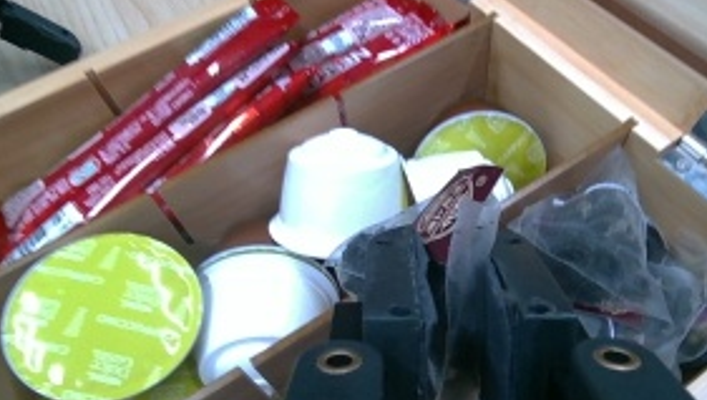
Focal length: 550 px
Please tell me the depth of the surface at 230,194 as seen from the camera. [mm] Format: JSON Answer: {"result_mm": 196}
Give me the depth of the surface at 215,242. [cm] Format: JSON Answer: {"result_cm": 20.7}
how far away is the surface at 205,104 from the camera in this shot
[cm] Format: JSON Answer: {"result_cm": 21.3}
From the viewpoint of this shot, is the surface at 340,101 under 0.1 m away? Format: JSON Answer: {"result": false}
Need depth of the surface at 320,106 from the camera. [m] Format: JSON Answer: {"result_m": 0.192}
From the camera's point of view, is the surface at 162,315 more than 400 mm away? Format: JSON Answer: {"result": false}
